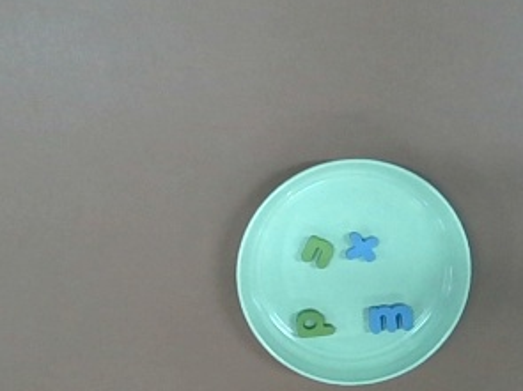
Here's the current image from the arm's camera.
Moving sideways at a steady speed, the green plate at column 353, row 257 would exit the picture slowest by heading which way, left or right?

left

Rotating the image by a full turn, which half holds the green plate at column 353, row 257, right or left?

right

